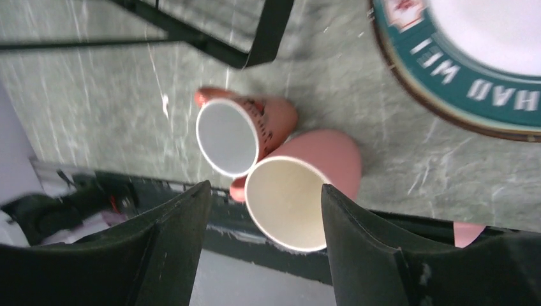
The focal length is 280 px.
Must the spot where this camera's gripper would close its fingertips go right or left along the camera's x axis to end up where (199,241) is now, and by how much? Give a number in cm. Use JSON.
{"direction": "left", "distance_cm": 2.9}

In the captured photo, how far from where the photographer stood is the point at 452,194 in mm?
249

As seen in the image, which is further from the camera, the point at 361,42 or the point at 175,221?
the point at 361,42

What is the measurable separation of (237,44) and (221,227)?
0.26 m

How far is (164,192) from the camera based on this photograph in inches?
18.27

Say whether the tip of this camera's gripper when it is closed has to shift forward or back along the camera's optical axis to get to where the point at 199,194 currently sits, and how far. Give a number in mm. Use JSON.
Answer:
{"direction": "back", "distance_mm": 24}

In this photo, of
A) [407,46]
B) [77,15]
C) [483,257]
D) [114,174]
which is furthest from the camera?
[114,174]

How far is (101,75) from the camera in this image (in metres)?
0.43

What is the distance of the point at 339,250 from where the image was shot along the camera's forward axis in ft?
0.33

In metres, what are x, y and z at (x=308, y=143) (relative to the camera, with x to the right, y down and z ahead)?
(0.027, -0.007, 0.226)

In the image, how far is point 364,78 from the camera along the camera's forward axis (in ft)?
0.81

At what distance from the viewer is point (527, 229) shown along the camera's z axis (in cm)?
23.2

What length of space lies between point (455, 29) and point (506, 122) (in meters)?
0.07

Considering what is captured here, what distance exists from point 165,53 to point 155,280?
0.33 m

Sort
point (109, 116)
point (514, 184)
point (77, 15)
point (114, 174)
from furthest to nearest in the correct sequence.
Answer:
point (114, 174) → point (109, 116) → point (77, 15) → point (514, 184)

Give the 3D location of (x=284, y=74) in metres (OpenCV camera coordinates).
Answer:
(0.010, -0.079, 0.283)

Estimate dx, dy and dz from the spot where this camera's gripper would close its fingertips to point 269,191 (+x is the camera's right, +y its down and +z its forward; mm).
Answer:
(1, 15, 88)

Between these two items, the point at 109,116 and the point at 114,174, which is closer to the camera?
the point at 109,116

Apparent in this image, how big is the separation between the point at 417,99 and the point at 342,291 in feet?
0.50

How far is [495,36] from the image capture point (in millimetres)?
163

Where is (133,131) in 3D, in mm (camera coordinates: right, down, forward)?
(-228, -32, 442)

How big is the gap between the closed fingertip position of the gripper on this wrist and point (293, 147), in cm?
7.4

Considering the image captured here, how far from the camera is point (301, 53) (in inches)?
10.49

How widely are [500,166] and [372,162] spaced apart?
101 millimetres

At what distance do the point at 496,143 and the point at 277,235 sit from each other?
0.629 ft

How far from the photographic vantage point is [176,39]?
0.25m

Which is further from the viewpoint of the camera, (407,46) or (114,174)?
(114,174)
